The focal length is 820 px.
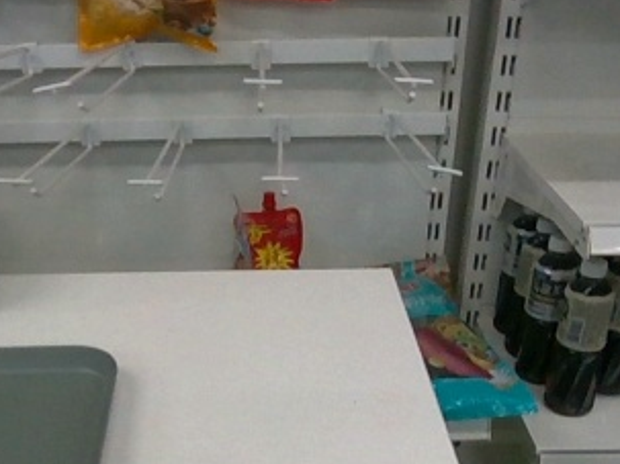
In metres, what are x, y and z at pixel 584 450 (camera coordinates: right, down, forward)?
(0.334, 0.268, 0.994)

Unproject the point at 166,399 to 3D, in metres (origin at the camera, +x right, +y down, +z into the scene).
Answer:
(-0.099, 0.117, 0.560)

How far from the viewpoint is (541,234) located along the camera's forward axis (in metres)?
1.12

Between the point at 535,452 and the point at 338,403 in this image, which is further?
the point at 535,452

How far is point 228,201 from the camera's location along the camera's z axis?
3.891 feet

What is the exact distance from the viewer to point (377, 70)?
1131 mm

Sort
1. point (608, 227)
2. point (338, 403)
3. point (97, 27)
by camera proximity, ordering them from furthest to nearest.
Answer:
point (97, 27) → point (608, 227) → point (338, 403)

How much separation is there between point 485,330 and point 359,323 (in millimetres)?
643

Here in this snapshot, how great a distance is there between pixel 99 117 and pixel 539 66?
0.59 m

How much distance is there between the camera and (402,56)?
44.11 inches

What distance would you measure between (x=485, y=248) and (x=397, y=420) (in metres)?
0.73

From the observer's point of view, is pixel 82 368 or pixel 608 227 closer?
pixel 82 368

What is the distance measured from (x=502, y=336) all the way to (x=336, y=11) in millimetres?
523

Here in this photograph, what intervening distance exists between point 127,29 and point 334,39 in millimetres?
264

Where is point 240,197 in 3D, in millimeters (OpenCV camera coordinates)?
(-99, -47, 1186)

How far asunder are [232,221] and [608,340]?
53.5 cm

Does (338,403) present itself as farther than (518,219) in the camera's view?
No

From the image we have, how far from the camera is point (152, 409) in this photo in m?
0.55

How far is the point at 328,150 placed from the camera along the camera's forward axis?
1.17m

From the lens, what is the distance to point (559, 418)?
104.2cm

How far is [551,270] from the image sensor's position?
1.06m

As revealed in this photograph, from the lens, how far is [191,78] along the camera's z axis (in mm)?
1110

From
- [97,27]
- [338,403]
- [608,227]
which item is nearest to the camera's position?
[338,403]
